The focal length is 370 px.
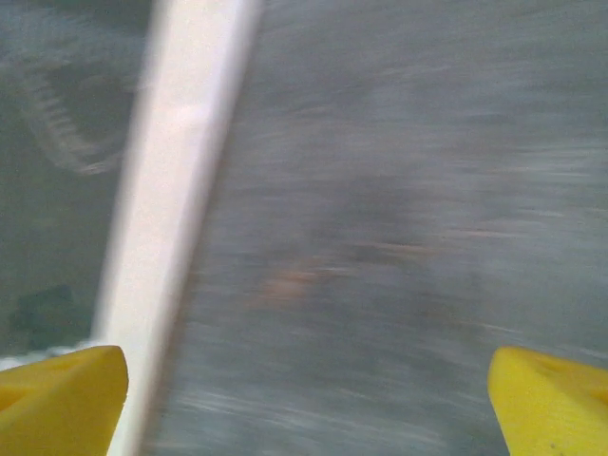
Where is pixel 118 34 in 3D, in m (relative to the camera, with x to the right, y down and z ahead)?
(-0.076, -0.076, 0.148)

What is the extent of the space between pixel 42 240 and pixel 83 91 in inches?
2.60

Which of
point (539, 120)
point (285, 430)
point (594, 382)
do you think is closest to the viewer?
point (594, 382)

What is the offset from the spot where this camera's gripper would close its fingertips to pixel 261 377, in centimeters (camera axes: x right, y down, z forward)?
(-1.9, 2.7, 5.6)

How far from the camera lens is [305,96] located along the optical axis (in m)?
0.139

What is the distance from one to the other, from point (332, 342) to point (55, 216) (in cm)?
12.8

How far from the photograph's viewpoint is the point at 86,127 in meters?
0.152

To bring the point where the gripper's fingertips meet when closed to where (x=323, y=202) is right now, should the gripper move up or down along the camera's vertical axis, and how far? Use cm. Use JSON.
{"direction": "up", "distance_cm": 4.4}

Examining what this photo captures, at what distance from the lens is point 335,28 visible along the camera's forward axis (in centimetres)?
13.6

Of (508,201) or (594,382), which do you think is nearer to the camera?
(594,382)

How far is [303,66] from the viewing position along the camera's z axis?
13.9 centimetres

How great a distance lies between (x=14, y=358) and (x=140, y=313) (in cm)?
6.6

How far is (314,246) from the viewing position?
14.3 centimetres

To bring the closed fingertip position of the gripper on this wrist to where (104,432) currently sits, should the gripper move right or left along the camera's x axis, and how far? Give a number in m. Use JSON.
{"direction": "left", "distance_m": 0.047}

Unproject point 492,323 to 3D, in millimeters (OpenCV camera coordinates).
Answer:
(67, 36, 134)

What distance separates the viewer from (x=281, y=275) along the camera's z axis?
145 millimetres

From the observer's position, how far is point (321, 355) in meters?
0.145

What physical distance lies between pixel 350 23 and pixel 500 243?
9.7 cm

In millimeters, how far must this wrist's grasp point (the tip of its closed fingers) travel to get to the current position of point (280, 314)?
54

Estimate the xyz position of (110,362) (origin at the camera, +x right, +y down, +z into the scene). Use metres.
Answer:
(-0.046, 0.032, 0.086)

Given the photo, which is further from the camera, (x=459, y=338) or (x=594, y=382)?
(x=459, y=338)

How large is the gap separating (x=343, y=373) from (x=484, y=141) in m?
0.101

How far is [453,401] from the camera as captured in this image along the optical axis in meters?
0.138

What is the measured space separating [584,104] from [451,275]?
73mm

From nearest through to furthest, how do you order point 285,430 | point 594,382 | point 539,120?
point 594,382
point 539,120
point 285,430

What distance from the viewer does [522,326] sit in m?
0.133

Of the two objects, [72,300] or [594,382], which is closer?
[594,382]
